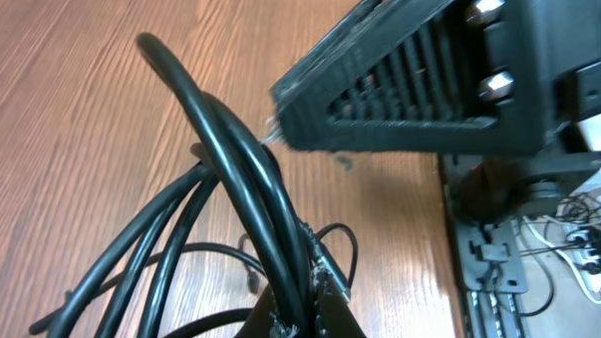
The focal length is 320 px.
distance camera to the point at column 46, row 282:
33 cm
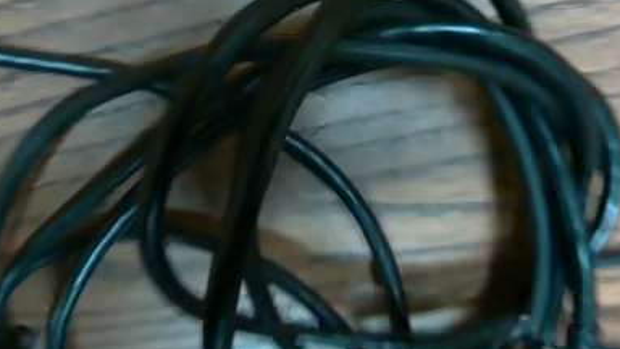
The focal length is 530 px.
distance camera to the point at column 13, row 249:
12 cm
